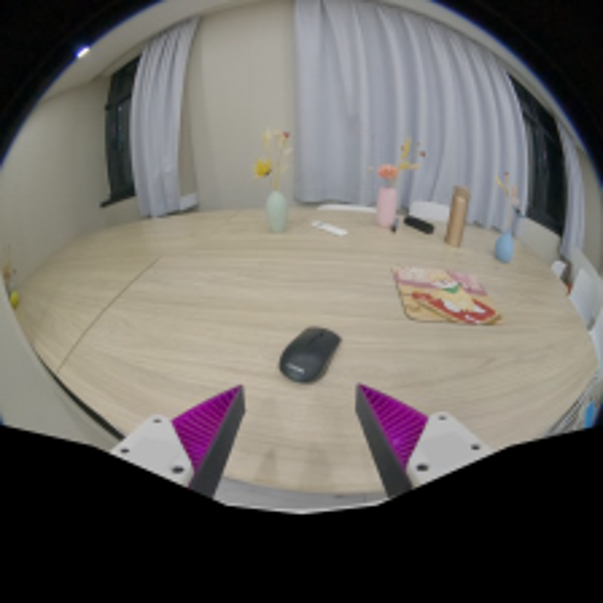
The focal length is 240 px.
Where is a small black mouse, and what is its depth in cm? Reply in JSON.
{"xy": [305, 359], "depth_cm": 29.7}
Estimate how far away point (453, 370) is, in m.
0.298
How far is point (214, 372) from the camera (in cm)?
30.9
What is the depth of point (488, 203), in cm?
107.1
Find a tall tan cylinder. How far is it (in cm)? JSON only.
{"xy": [458, 203], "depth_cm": 59.2}
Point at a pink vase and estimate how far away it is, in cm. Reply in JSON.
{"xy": [386, 203], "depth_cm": 72.3}
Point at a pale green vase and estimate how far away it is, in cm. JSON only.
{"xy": [278, 208], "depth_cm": 67.5}
